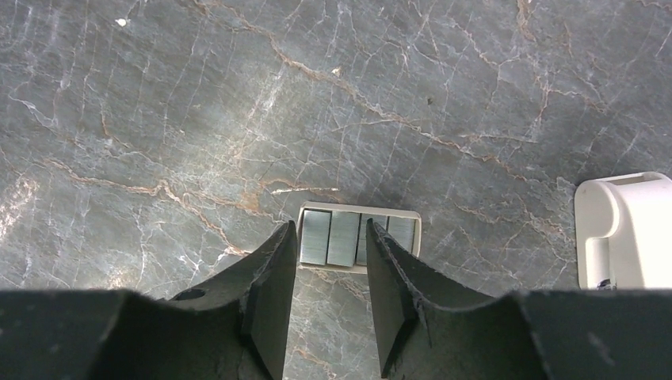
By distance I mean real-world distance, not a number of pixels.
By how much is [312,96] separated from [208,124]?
0.053 m

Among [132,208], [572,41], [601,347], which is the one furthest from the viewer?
[132,208]

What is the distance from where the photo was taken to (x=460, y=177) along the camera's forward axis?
0.165 metres

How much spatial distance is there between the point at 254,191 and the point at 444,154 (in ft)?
0.310

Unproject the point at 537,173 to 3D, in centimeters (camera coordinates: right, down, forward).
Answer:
(9.7, -0.8, 16.3)

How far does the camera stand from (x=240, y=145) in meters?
0.169

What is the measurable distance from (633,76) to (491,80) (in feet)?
0.206

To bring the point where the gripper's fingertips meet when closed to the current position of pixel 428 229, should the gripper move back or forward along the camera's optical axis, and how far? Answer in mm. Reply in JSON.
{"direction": "forward", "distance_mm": 21}

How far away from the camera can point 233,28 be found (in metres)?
0.160

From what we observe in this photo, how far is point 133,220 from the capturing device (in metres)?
0.178

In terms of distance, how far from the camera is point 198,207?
0.574 feet

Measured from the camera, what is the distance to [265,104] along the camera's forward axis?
0.165 meters

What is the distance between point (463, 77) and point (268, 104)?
93mm

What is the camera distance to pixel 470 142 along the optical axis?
0.532 feet

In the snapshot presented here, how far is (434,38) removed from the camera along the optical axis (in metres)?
0.156

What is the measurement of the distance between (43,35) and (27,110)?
38 millimetres

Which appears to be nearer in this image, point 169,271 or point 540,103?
point 540,103

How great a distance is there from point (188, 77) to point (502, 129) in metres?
0.152

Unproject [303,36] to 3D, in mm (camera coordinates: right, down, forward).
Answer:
(-14, -72, 159)

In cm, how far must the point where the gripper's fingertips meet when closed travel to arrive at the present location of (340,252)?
2.3

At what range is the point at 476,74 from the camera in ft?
0.516

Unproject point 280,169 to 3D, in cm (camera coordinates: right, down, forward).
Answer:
(-2.7, -1.1, 16.9)

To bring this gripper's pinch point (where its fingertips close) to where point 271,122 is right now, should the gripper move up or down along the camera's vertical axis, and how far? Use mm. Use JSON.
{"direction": "up", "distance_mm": 50}

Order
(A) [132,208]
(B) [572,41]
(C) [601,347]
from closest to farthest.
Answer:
1. (C) [601,347]
2. (B) [572,41]
3. (A) [132,208]

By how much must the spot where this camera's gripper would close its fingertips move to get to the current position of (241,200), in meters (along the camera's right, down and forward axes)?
(-0.045, -0.012, 0.024)

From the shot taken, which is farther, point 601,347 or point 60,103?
point 60,103

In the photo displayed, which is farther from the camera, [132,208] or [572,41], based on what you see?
[132,208]
